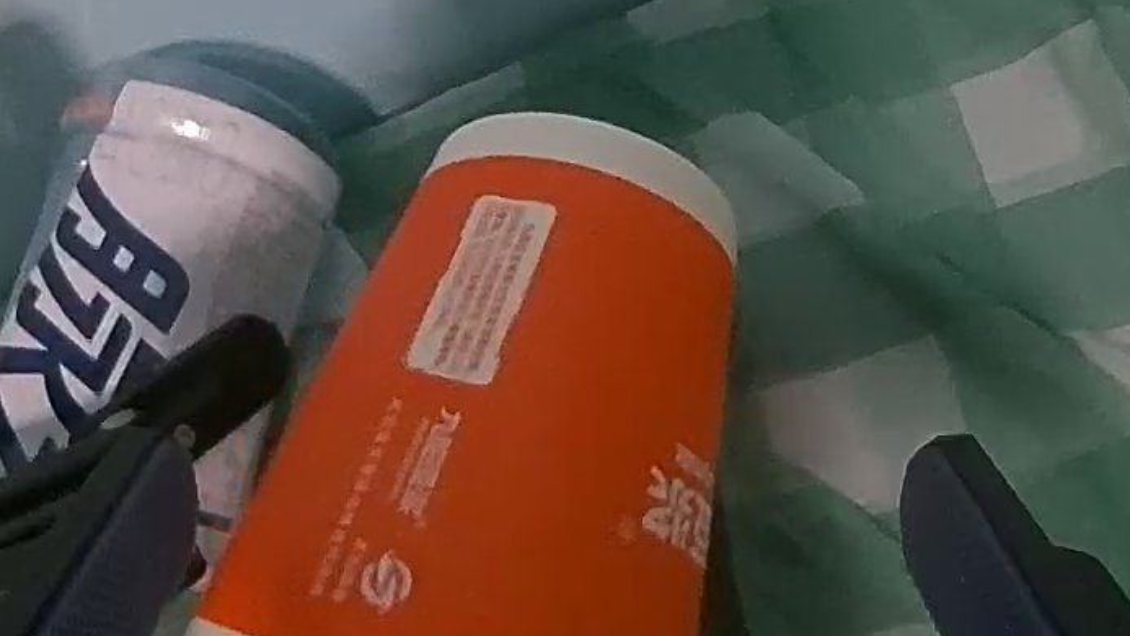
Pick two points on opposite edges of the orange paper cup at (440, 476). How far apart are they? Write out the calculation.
Real span ~ 6.5 cm
Opposite edges: (274, 458), (712, 507)
Span in pixels = sqrt((712 - 274)**2 + (507 - 458)**2) = 441 px
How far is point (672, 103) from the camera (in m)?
0.22
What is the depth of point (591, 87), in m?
0.23
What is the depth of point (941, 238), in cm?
18.0
